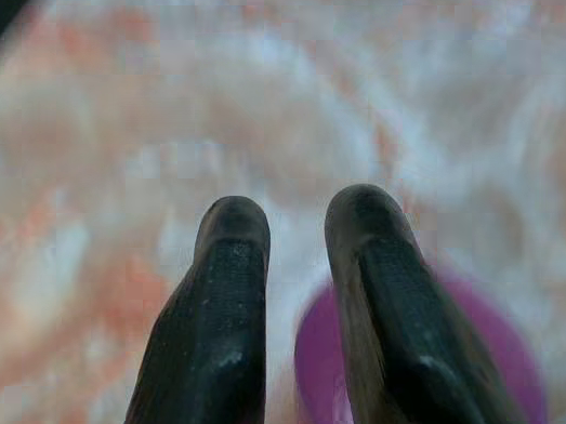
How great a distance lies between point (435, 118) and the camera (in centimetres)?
33.8

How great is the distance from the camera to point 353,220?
89 mm

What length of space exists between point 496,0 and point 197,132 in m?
0.374

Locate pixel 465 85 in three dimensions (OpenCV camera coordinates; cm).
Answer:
(15.2, -10.5, 36.8)

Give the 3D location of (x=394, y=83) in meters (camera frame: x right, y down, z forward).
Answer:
(0.091, -0.105, 0.360)

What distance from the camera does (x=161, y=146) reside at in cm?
29.5

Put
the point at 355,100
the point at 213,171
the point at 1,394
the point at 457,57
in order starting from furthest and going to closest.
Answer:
1. the point at 457,57
2. the point at 355,100
3. the point at 213,171
4. the point at 1,394

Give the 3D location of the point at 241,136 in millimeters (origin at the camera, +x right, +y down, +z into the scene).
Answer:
(-30, -53, 307)

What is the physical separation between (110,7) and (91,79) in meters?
0.117

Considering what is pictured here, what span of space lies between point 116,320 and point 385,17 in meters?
0.370

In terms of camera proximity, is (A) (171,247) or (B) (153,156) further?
(B) (153,156)

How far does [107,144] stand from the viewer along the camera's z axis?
0.961 feet

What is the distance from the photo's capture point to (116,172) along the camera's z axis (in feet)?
0.910

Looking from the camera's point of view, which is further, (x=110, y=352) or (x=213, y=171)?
(x=213, y=171)

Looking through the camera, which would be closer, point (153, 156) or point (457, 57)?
point (153, 156)

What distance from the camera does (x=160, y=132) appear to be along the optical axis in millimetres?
303

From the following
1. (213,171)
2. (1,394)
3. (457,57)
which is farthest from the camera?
(457,57)

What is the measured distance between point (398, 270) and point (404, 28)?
40.5 centimetres

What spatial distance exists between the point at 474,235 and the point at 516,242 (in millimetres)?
26

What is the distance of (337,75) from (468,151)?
0.396 ft

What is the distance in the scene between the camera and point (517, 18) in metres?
0.447

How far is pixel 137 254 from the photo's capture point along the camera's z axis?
24.2 cm

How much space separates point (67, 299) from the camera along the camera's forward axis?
0.734 feet
